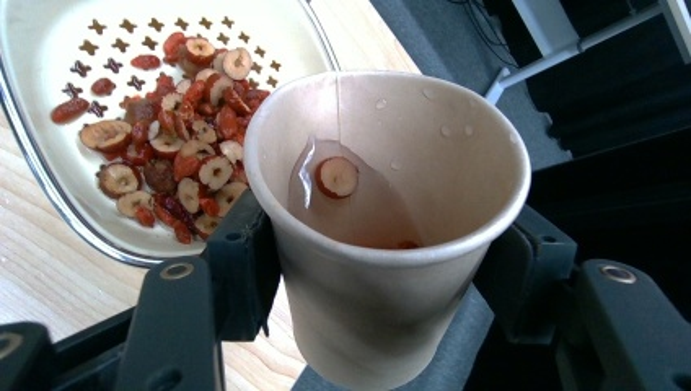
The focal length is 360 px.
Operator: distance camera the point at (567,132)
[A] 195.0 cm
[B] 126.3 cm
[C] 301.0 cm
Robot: [A]
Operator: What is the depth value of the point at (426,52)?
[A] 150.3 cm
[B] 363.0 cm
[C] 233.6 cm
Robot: [A]
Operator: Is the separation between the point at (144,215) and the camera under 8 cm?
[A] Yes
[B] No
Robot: [B]
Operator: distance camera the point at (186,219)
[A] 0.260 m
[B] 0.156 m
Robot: [B]
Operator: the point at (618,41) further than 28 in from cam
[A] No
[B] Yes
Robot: [B]
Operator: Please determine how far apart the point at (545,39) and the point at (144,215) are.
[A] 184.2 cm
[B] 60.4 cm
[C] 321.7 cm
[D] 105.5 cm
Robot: [A]
